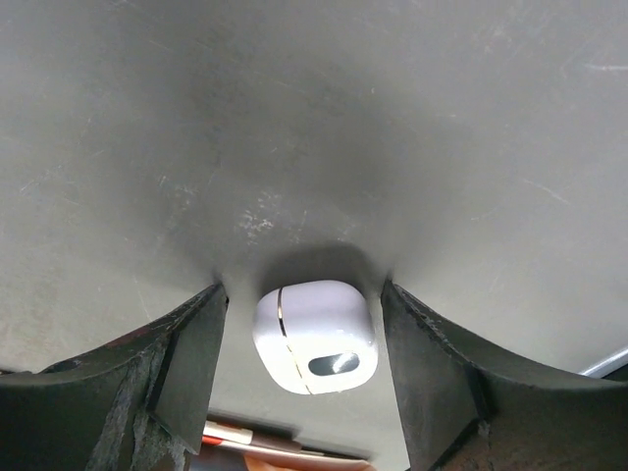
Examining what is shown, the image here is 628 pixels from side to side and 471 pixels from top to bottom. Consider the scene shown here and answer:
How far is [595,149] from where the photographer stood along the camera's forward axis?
0.377 feet

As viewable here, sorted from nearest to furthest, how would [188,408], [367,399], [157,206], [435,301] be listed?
1. [188,408]
2. [157,206]
3. [435,301]
4. [367,399]

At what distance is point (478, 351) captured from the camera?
0.275 ft

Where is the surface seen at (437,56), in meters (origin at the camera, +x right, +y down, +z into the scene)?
(0.032, -0.047, 0.099)

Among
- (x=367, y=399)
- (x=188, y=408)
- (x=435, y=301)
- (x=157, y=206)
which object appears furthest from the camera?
(x=367, y=399)

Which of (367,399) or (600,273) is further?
(367,399)

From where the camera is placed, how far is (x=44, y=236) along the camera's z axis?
0.134 metres

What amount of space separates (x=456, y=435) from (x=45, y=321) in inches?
6.50

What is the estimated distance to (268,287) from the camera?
14.9 centimetres

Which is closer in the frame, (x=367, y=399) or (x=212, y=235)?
(x=212, y=235)

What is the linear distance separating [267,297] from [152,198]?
0.052 meters

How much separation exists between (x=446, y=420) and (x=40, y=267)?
14.7cm

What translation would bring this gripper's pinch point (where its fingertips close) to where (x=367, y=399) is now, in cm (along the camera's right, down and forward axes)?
(3.2, 6.4, 5.1)

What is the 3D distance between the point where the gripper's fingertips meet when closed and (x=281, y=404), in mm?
88

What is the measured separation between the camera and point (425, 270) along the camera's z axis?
144 mm

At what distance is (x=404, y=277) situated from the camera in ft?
0.480

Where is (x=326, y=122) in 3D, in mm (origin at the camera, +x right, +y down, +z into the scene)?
(4, -33, 109)

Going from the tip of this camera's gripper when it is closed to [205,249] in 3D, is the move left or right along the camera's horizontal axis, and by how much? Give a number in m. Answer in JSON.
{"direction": "left", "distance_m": 0.035}

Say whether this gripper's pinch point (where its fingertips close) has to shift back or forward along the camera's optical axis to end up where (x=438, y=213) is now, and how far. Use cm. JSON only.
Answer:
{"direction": "back", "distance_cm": 2.0}

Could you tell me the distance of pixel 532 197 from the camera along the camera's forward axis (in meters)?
0.125

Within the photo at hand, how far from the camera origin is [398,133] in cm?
11.2

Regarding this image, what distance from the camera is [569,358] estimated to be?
0.591 feet

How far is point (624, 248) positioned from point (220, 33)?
0.504ft

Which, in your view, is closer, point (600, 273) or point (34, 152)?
point (34, 152)

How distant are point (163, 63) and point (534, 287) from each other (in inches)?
5.95

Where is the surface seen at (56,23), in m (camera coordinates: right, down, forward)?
(-0.063, -0.053, 0.093)

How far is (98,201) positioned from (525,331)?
0.177 metres
